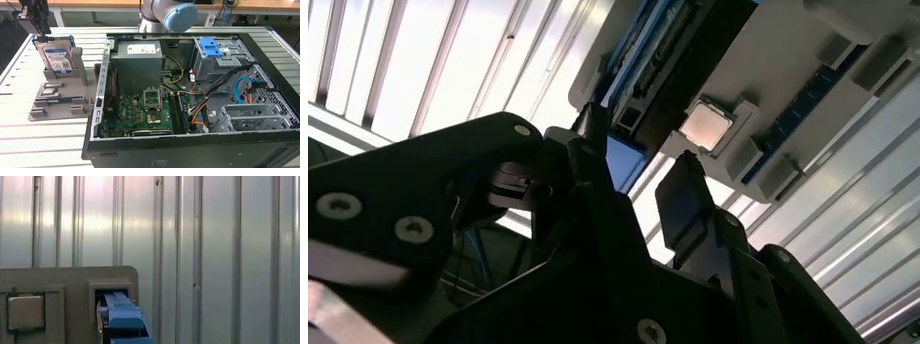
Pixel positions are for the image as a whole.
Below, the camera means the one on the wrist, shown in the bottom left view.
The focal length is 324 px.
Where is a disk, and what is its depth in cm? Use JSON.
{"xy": [126, 338], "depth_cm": 15.8}
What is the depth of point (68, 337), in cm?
30.6
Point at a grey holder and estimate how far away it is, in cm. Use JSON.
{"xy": [66, 293], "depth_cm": 30.7}
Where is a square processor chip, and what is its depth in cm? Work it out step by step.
Pixel: (26, 312)
Opposite edges: (7, 312), (44, 312)
Span in pixels = 44 - 7 = 37 px
True span ≈ 3.3 cm
Depth = focal length · true span / span in pixels = 324 · 3.3 / 37 = 28.9 cm
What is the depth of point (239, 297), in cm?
32.3
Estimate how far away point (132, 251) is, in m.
0.319
